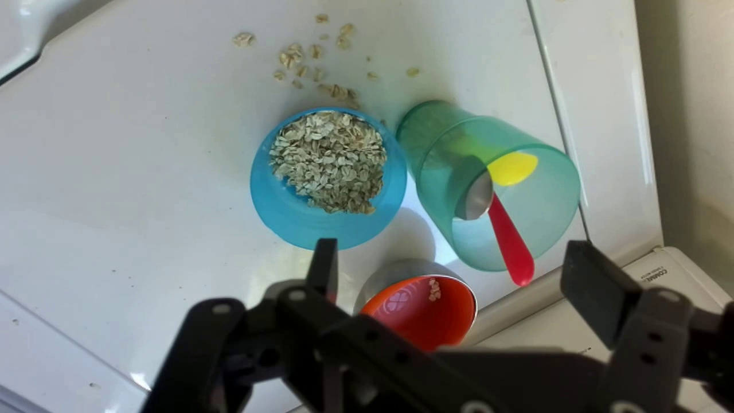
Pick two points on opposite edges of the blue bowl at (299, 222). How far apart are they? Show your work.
Physical size ≈ 12.1 cm
Edge pixels: (250, 178), (406, 178)
Size in pixels = 406 - 250 = 156 px
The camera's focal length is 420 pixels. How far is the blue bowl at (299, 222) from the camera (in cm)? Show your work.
Distance from the camera = focal length · physical size / size in pixels = 420 · 12.1 / 156 = 32.6 cm
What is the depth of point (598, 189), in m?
0.45
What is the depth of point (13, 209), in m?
0.33
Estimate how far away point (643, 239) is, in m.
0.50
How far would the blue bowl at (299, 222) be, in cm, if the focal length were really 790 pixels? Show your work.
Distance from the camera = focal length · physical size / size in pixels = 790 · 12.1 / 156 = 61.3 cm
